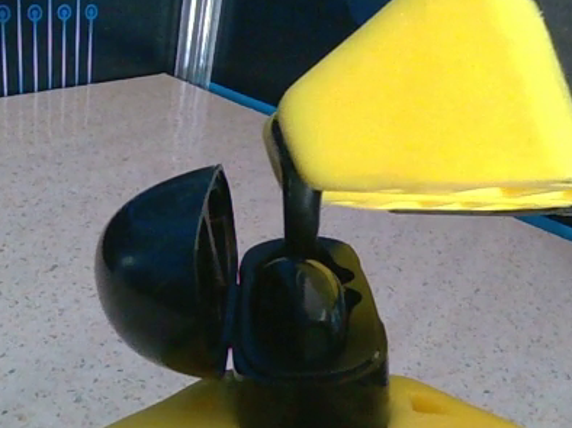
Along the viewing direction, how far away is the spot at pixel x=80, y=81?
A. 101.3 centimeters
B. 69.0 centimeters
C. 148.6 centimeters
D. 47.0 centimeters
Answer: B
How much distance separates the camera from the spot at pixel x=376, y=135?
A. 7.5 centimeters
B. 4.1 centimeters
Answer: A
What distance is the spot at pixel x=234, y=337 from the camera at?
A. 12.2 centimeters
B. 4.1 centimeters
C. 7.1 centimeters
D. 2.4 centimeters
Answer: C
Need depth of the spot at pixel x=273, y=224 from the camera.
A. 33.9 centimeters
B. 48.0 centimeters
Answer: B
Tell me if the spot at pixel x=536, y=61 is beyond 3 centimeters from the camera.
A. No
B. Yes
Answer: B
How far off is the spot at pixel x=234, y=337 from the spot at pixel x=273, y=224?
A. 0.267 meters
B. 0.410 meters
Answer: B
